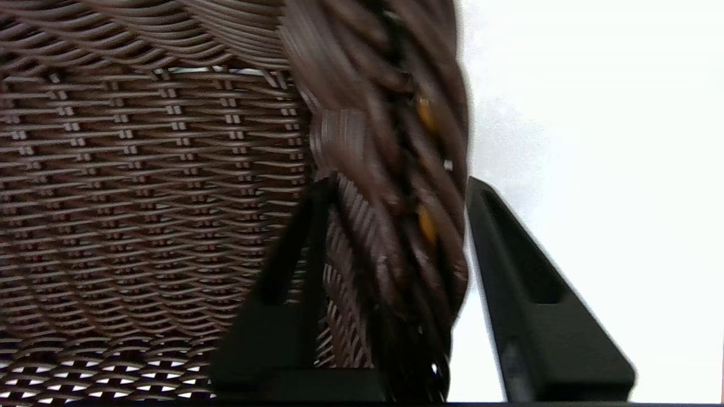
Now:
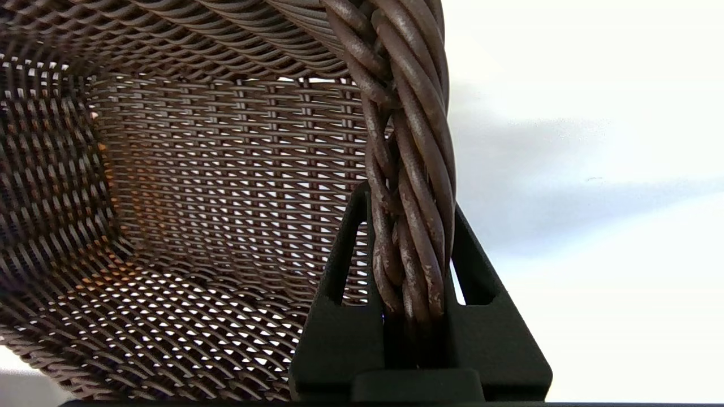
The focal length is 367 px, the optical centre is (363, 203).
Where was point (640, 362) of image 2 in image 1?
out of view
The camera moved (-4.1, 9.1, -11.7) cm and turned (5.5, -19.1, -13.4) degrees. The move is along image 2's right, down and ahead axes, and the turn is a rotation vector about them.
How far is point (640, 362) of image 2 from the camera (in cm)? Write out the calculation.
In image 1: out of view, so can't triangulate
Depth: about 30.5 cm
